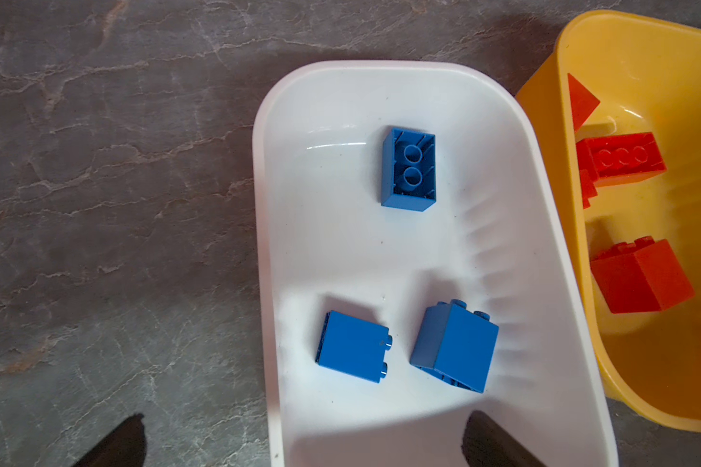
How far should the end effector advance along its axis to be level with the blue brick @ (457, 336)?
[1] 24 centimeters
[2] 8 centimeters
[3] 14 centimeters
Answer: [2]
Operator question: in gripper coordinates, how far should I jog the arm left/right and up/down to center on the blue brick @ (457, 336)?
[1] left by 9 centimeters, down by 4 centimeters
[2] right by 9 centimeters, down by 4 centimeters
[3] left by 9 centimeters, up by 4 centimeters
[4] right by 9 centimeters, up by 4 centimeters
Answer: [2]
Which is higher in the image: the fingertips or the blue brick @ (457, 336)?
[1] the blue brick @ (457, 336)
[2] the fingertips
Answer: [1]
